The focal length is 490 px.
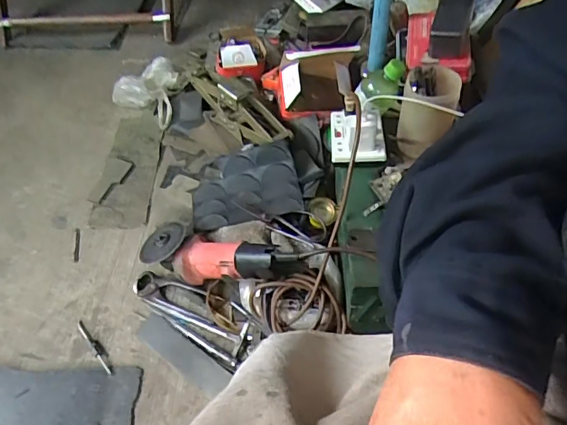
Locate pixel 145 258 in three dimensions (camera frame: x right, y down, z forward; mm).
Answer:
(-215, 72, 752)

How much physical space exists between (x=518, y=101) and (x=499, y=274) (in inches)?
4.37

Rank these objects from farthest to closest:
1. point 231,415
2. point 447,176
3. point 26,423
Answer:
point 26,423
point 231,415
point 447,176

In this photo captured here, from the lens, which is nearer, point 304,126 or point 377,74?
point 377,74

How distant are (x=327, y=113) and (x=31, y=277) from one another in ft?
1.827

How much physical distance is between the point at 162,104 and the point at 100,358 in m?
0.471

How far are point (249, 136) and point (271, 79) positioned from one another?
5.09 inches

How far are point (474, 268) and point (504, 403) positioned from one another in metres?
0.056

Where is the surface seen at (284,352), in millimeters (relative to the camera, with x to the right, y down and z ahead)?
(1, 117, 409)

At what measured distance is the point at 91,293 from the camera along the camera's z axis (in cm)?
77.5

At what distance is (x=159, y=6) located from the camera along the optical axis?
3.346 feet

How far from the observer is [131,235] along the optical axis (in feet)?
2.724

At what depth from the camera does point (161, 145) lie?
91.7cm

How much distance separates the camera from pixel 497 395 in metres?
0.189

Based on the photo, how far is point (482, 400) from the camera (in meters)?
0.188

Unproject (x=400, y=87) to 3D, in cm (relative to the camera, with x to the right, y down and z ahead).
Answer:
(17.0, -18.3, 72.0)

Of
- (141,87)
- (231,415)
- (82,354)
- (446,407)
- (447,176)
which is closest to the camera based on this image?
(446,407)

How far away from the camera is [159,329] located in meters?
0.741

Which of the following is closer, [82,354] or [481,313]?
[481,313]

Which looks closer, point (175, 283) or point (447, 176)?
point (447, 176)

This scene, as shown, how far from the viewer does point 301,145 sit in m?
0.807

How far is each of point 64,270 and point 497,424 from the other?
770 millimetres

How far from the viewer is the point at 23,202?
34.26 inches
